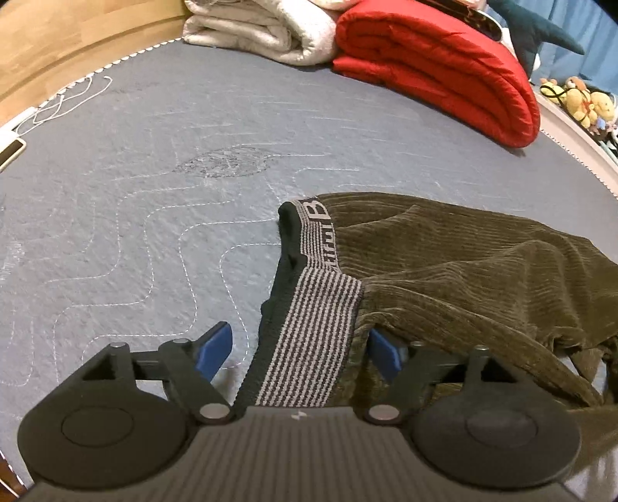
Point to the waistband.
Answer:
[309, 340]

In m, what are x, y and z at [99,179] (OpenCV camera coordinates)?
(-0.270, -0.106, 0.307)

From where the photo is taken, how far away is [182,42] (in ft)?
2.285

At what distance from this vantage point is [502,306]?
226 mm

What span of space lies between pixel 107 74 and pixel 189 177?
600 mm

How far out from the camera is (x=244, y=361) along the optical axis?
0.693ft

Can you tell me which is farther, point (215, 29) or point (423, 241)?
point (215, 29)

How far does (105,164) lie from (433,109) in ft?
2.336

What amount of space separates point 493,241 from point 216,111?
1.554ft

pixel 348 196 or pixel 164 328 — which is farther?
pixel 348 196

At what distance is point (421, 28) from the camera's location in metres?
0.430

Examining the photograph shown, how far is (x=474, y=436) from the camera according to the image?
45 mm

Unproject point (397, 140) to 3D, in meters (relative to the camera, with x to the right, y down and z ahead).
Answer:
(0.168, -0.204, 0.448)

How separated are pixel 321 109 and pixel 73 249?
17.92 inches

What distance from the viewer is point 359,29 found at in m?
0.510

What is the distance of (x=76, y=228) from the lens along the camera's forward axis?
25.9 cm

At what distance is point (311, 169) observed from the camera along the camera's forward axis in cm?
36.1

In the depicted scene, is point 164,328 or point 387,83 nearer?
point 164,328
